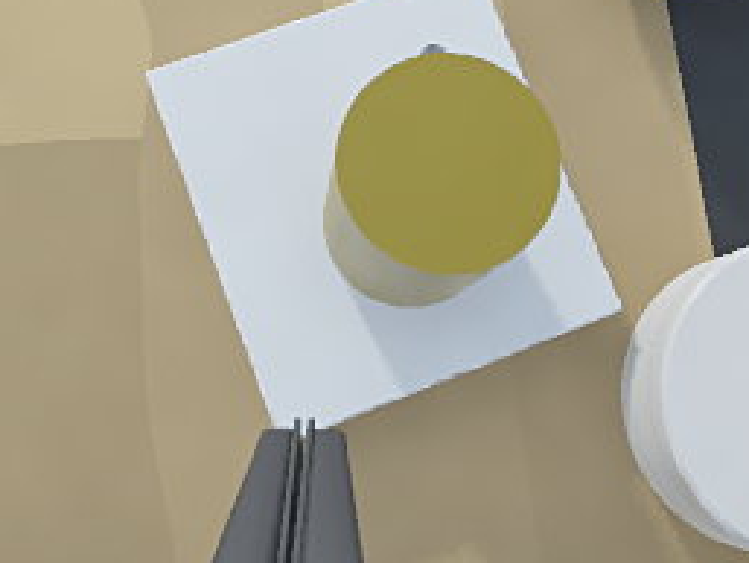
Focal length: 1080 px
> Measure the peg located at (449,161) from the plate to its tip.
5 centimeters
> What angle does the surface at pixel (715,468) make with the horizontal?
0 degrees
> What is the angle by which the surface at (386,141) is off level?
0 degrees
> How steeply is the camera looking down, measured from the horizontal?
82 degrees
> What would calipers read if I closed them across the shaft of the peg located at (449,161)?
3 centimeters
